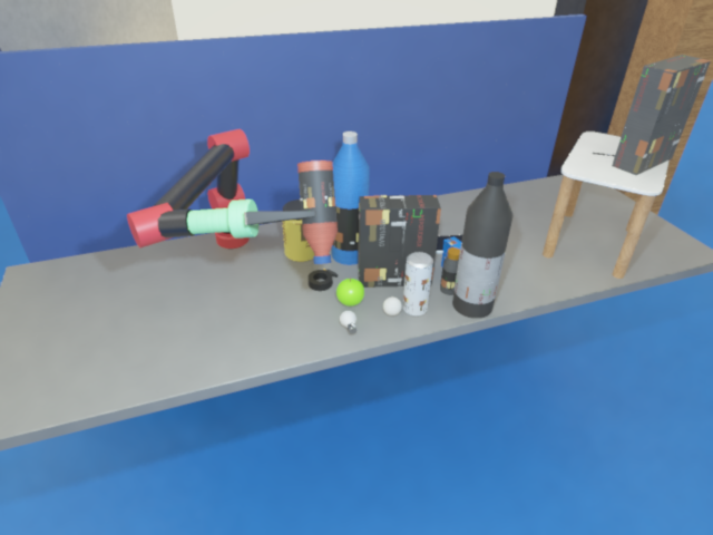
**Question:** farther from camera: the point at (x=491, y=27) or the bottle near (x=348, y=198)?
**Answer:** point at (x=491, y=27)

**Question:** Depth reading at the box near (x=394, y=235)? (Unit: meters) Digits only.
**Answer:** 1.10

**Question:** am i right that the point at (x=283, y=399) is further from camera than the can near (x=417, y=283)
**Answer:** Yes.

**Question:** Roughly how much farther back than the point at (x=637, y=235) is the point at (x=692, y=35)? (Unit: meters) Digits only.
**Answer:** 1.03

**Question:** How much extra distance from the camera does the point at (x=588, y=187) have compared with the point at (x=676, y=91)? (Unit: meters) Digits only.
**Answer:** 0.54

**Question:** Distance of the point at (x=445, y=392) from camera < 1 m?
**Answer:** No.

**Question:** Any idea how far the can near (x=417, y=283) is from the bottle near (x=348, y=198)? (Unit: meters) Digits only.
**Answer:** 0.25

